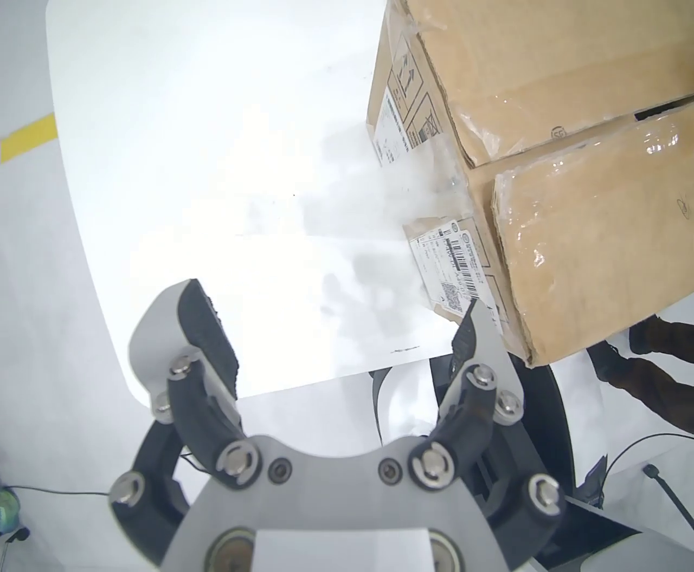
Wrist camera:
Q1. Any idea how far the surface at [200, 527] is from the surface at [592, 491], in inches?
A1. 42 in.

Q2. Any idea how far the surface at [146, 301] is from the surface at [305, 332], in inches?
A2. 8 in.

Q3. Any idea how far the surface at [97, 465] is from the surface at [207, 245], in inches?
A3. 54 in.

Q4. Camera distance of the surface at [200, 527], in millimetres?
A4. 49 mm.

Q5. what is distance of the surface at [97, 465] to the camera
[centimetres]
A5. 100 cm.

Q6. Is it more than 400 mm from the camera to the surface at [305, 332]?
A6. No.

